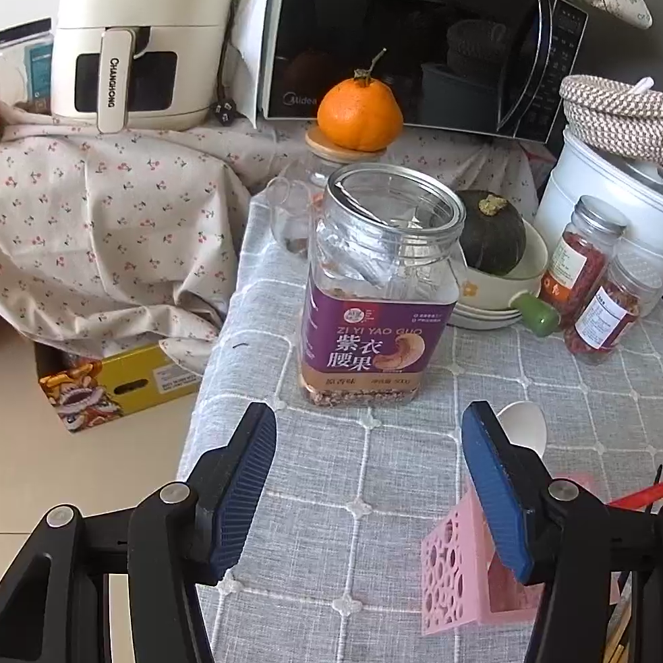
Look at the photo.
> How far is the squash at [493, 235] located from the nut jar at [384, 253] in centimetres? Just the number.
18.0
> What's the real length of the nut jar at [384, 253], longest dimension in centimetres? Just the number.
17.5
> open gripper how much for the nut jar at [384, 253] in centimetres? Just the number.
9.6
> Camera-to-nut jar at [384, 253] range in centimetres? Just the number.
23.3
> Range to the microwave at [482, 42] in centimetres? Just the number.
45.7
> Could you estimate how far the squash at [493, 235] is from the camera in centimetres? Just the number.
37.3
